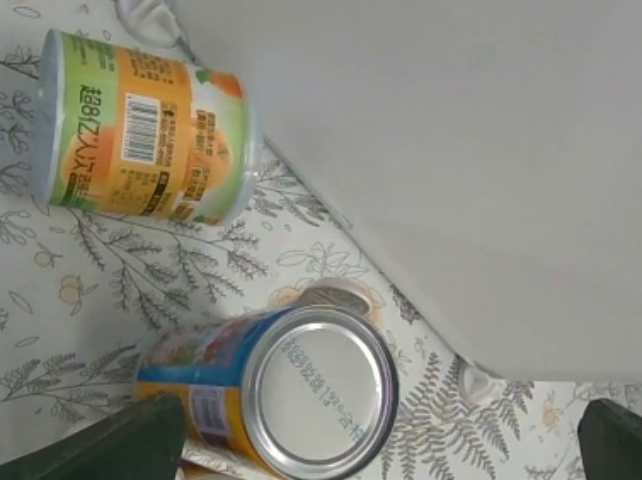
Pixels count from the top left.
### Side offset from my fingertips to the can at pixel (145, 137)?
For the can at pixel (145, 137): 98 millimeters to the left.

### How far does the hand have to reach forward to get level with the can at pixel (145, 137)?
155 millimeters along the approach axis.

